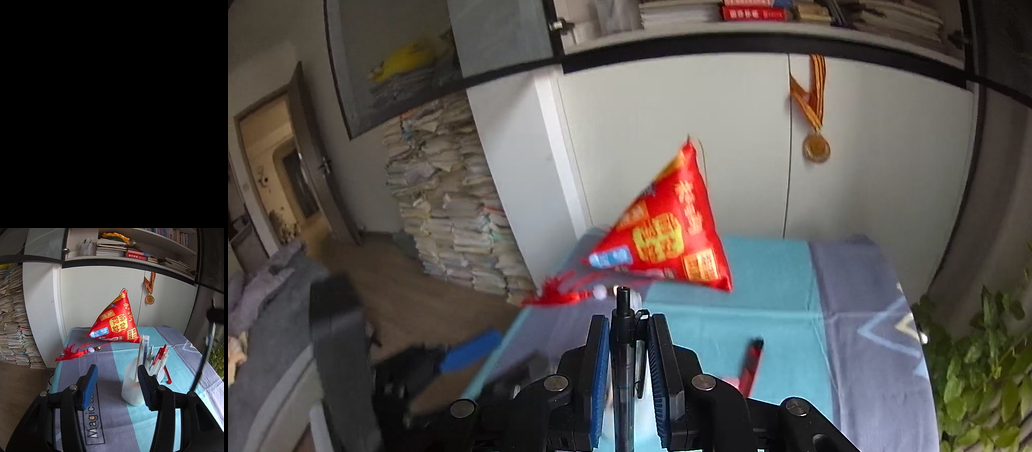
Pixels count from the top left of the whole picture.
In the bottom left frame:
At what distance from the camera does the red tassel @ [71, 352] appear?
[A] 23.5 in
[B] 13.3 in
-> [B] 13.3 in
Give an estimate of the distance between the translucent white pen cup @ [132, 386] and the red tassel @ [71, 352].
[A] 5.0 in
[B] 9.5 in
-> [B] 9.5 in
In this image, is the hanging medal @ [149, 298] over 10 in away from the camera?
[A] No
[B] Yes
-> [B] Yes
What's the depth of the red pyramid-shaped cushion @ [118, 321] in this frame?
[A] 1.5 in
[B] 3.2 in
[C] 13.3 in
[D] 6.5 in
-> [C] 13.3 in
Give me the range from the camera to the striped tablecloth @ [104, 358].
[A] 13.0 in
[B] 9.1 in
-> [A] 13.0 in
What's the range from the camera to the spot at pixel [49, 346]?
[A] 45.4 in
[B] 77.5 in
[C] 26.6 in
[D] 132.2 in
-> [C] 26.6 in
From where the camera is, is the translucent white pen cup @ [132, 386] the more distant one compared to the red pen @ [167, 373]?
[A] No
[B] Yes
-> [A] No
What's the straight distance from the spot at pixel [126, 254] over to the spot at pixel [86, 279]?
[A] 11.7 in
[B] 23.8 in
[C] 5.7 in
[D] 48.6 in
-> [A] 11.7 in
